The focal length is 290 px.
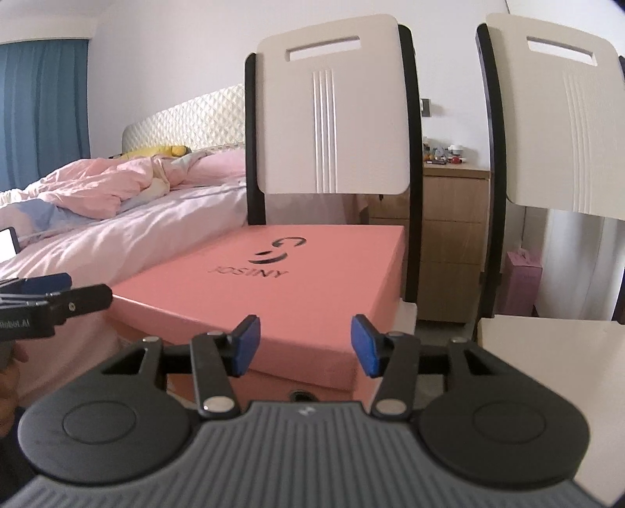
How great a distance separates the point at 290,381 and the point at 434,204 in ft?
2.69

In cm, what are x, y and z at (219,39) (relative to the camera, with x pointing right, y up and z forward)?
(-52.1, 130.5, 137.9)

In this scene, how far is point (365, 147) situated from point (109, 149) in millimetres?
2561

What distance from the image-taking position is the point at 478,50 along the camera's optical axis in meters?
0.33

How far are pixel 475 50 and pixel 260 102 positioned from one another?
3.692 ft

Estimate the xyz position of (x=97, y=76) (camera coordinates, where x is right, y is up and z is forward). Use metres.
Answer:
(-2.042, 1.731, 1.922)

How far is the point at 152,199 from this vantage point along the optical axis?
35.46 inches

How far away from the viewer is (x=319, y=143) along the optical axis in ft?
1.63

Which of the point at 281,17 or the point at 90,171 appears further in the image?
the point at 281,17

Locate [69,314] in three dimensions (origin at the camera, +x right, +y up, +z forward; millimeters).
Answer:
(-151, -40, 138)

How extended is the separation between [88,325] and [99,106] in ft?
9.29

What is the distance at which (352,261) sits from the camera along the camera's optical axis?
326mm

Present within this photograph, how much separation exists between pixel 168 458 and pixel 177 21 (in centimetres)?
237.1

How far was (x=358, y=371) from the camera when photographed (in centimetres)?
17.5

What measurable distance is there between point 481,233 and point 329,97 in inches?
26.70

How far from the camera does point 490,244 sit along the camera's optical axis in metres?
0.39

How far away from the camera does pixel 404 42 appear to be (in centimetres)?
37.6

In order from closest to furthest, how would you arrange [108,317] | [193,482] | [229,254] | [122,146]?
1. [193,482]
2. [108,317]
3. [229,254]
4. [122,146]

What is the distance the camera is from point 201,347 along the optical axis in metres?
0.08

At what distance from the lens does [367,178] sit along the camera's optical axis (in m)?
0.47

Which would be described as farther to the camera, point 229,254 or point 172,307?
point 229,254

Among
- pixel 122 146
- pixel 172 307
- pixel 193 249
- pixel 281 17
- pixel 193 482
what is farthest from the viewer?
pixel 122 146

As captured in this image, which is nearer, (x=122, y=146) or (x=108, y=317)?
(x=108, y=317)
